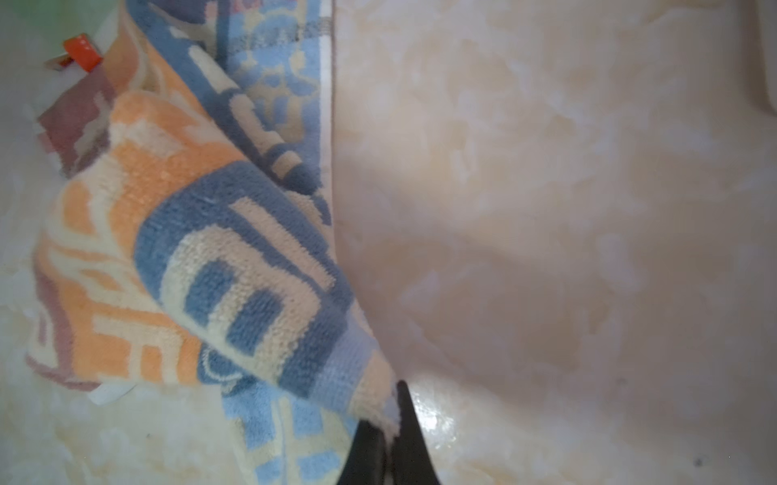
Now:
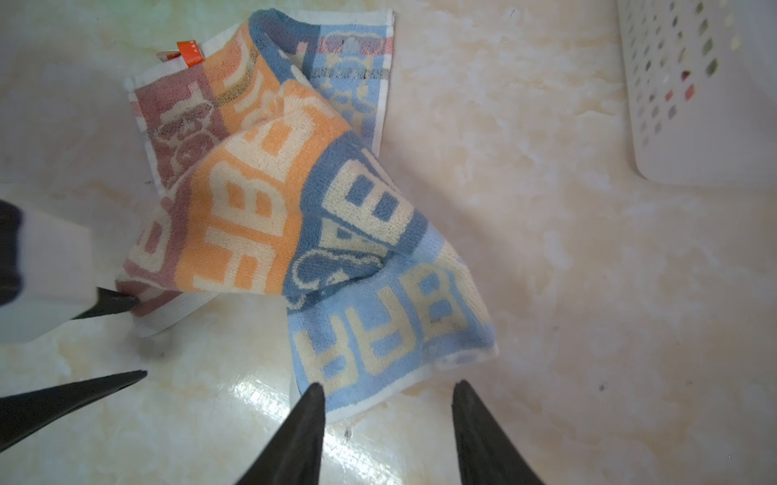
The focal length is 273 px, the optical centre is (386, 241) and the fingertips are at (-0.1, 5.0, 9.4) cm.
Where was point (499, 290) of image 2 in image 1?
[531, 334]
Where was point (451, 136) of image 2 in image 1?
[440, 105]
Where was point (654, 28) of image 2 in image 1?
out of view
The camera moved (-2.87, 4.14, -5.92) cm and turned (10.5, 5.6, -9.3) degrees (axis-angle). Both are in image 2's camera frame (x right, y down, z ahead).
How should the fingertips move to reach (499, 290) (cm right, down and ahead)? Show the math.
In image 1: (531, 334)
Lens distortion: small
Without the rotation = (531, 334) rotated by (-10.5, -5.6, 9.3) degrees = (488, 410)
Disparity in y = 410 - 290 = 120 px
Pixels from centre = 410 - 241 = 169 px
Depth = (focal length × move down - pixels from centre × move ahead) / disparity = (273 × 4.14 - 169 × (-5.92)) / 120 = (1130.22 - (-1000.48)) / 120 = 2130.7 / 120 = 17.8 cm
Right of the camera ≈ 7.4 cm
Down from the camera ≈ 3.0 cm
From the fingertips = (right, down, depth) - fingertips = (7.4, 3.0, 17.8) - (-0.1, 5.0, 9.4) = (7.5, -2.0, 8.4) cm
Between the fingers? no
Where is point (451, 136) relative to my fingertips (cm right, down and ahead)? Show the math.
In image 1: (440, 105)
Lens distortion: small
Without the rotation = (440, 105) rotated by (-10.5, -5.6, 9.3) degrees = (426, 172)
Disparity in y = 172 - 136 = 36 px
Pixels from centre = 172 - 241 = -69 px
Depth = (focal length × move down - pixels from centre × move ahead) / disparity = (273 × 4.14 - (-69) × (-5.92)) / 36 = (1130.22 - 408.48) / 36 = 721.74 / 36 = 20.0 cm
Right of the camera ≈ 4.8 cm
Down from the camera ≈ -7.3 cm
From the fingertips = (right, down, depth) - fingertips = (4.8, -7.3, 20.0) - (-0.1, 5.0, 9.4) = (4.9, -12.3, 10.6) cm
Between the fingers? no
